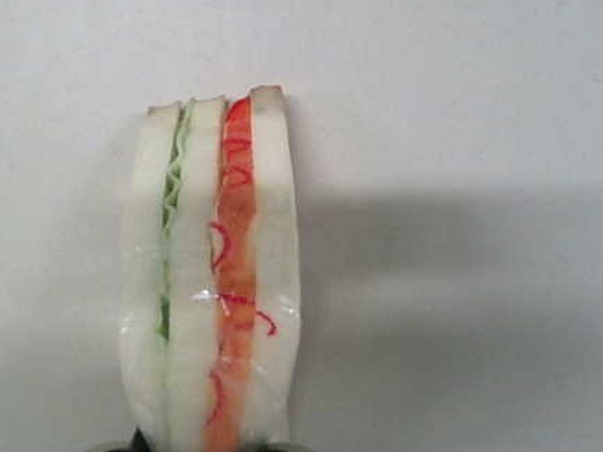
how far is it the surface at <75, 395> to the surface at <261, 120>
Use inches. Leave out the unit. 5.4
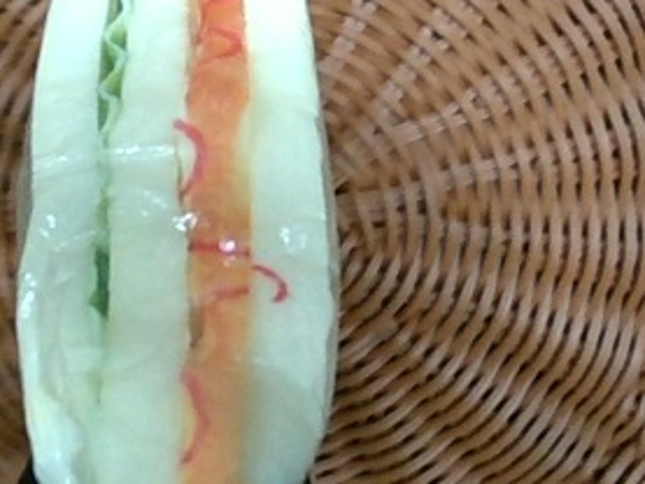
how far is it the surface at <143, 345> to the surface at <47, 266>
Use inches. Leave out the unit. 0.8
